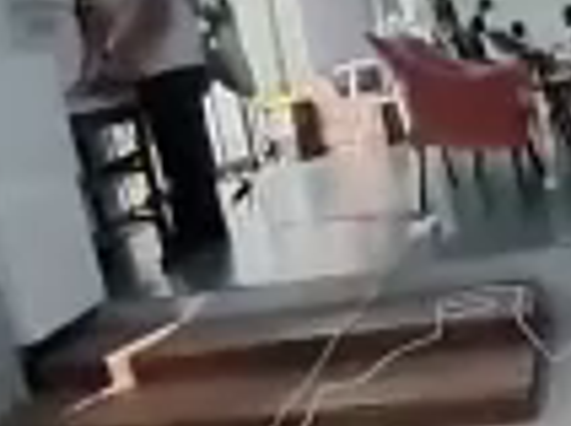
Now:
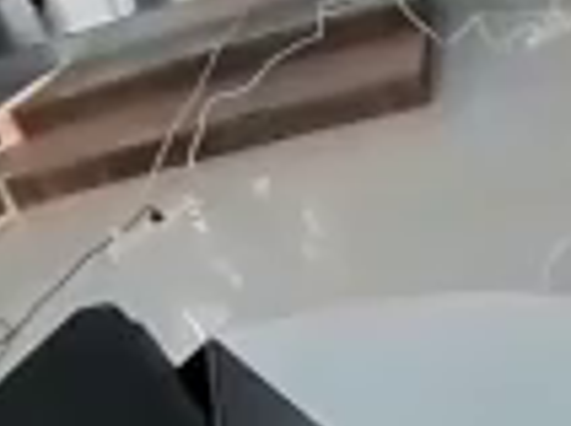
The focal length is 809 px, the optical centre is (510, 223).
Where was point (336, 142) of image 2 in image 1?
out of view
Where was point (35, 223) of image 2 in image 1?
out of view
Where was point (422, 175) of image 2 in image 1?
out of view
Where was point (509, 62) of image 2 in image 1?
out of view
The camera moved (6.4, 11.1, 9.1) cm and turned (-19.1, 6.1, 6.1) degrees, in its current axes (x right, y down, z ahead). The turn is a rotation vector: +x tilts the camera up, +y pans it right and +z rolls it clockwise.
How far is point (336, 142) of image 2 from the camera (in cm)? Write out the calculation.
In image 1: out of view, so can't triangulate
Depth: about 200.9 cm
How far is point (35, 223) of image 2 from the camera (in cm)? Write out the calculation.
In image 1: out of view, so can't triangulate
Depth: about 204.0 cm
